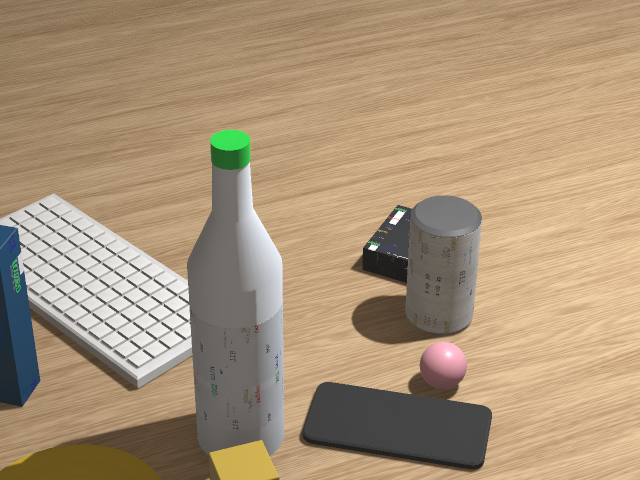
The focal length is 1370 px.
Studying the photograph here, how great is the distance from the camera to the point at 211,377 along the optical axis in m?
1.121

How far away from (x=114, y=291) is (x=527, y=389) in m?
0.411

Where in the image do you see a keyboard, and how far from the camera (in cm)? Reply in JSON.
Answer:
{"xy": [103, 290], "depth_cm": 134.3}

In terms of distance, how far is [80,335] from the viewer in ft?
4.227

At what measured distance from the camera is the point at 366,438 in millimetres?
1186

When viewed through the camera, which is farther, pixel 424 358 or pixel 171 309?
pixel 171 309

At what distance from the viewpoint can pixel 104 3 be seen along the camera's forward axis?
74.60 inches

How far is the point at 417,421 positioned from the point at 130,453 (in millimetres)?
251

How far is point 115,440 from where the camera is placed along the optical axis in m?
1.193

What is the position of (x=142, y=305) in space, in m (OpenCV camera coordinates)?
(-0.171, 0.063, 1.320)

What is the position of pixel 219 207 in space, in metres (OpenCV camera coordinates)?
(-0.077, -0.025, 1.047)

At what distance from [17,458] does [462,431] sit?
38.5 centimetres

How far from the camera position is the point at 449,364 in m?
1.224

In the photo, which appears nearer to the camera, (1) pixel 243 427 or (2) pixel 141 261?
(1) pixel 243 427

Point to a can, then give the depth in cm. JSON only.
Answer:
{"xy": [442, 264], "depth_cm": 126.1}

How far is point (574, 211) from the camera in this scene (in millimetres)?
1487

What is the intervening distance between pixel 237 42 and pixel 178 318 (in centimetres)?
60.1

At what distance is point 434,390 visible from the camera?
1.249 m

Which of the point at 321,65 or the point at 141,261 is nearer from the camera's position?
the point at 141,261
